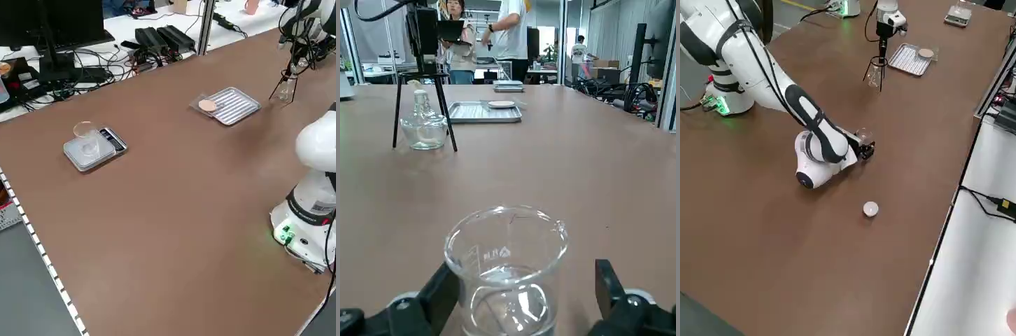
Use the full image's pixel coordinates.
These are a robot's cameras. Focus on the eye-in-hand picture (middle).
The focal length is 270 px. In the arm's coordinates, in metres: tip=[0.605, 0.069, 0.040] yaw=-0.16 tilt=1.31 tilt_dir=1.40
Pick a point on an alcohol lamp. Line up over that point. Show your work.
Alcohol lamp: pixel (424, 125)
Spot straight below the gripper: (528, 290)
Offset right in the image ≈ -0.193 m
Offset up in the image ≈ 0.327 m
Image right, in the arm's axes = (cos(yaw), sin(yaw)) = (cos(-0.16), sin(-0.16)) = (0.987, -0.159)
Image up, in the arm's axes = (-sin(yaw), cos(yaw)) = (0.159, 0.987)
Move = offset right * image right + offset up * image up = -0.193 * (0.987, -0.159) + 0.327 * (0.159, 0.987) = (-0.138, 0.353) m
Target = tip + move = (0.605, 0.069) + (-0.138, 0.353) = (0.467, 0.422) m
Length of the move = sqrt((-0.138)^2 + 0.353^2) = 0.379 m
Lined up before the move (within 0.02 m)? 0.379 >= 0.02, so no
